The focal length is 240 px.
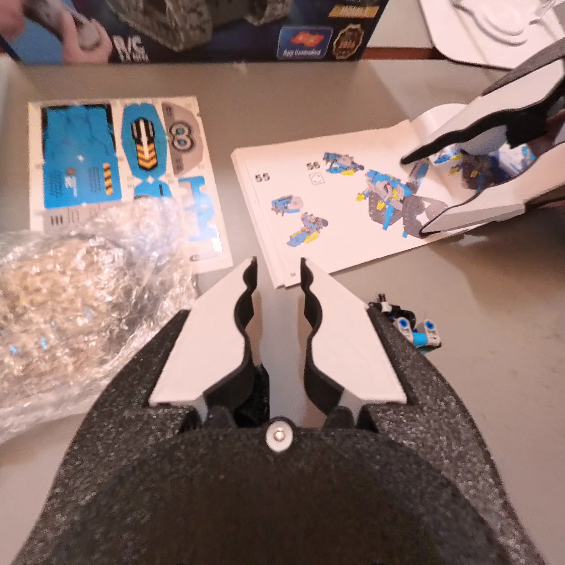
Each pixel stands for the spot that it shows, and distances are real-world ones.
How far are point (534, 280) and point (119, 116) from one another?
15.65 inches

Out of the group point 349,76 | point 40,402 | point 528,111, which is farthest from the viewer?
point 349,76

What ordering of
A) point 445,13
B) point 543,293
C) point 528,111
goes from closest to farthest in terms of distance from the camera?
point 528,111
point 543,293
point 445,13

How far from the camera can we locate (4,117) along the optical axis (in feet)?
0.61

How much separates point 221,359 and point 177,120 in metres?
0.23

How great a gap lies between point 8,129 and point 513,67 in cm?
54.1

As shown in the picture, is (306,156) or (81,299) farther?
(306,156)

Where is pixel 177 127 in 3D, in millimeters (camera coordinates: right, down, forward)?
(-91, -135, 207)

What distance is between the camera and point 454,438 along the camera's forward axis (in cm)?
5.5

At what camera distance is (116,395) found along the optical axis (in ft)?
0.21

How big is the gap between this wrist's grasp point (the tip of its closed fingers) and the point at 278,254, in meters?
0.04

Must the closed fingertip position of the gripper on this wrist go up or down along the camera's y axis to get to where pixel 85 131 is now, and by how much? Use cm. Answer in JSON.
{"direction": "up", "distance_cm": 10.8}

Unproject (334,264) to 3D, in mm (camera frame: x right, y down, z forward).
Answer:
(42, -14, 191)

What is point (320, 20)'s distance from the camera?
218 millimetres

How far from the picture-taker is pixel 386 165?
225 millimetres

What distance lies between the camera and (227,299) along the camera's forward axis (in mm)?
98

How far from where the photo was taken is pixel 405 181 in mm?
225

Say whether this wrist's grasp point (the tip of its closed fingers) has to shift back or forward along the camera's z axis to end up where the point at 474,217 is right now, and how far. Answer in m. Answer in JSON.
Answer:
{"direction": "forward", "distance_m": 0.025}

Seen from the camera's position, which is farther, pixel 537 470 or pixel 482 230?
pixel 482 230

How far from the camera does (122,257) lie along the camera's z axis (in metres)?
0.13

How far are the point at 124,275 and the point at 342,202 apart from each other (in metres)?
0.17

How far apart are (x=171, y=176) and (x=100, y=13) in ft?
0.42

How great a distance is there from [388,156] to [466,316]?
0.531 feet

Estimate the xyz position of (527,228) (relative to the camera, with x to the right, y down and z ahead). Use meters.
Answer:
(0.244, -0.054, 0.236)

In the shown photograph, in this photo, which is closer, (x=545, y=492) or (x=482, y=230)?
(x=545, y=492)

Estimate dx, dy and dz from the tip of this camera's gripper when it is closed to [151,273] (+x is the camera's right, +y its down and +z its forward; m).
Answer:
(-0.075, 0.009, -0.016)

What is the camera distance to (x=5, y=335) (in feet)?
0.36
